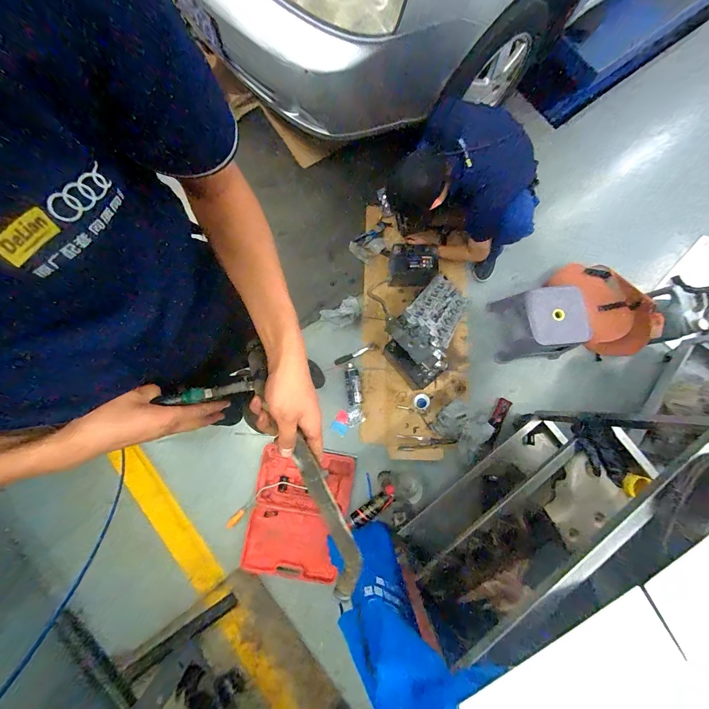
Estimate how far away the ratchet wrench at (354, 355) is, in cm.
146.9
